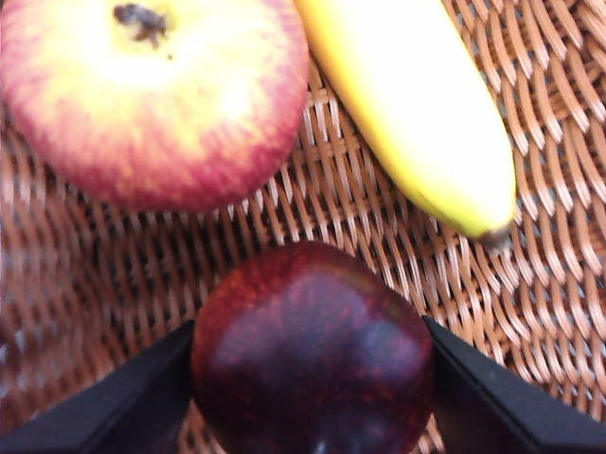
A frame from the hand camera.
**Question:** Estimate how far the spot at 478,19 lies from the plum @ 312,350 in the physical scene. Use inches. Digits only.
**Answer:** 4.6

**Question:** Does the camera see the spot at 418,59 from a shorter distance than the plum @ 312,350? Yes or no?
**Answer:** no

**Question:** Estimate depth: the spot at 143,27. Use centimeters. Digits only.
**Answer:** 8.1

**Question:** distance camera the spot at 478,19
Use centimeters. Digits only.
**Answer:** 13.8

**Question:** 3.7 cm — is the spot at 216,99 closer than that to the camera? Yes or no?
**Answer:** no

